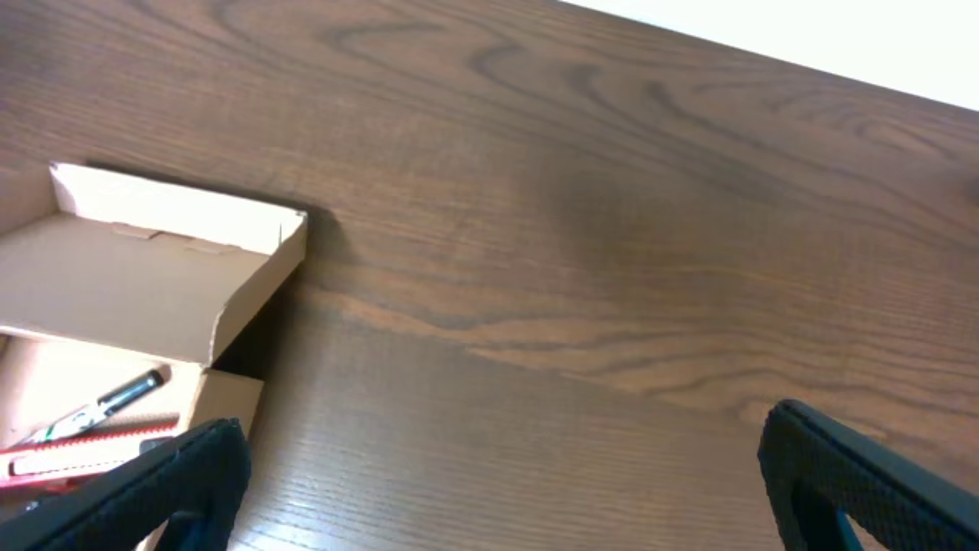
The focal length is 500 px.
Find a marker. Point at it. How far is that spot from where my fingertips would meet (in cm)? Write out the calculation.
Where the fingertips would meet: pixel (483, 455), depth ≈ 9.5 cm
Marker: pixel (97, 412), depth ≈ 34.9 cm
Forward = object depth − fingertip depth = 34.9 − 9.5 = 25.4 cm
Right of the fingertips ≈ -27.5 cm
Down from the fingertips ≈ 6.4 cm
Distance = √(forward² + right² + down²) = √(25.4² + (-27.5)² + 6.4²) = 38.0 cm
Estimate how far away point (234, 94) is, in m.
0.428
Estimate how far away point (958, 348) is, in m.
0.423
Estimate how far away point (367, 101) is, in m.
0.437
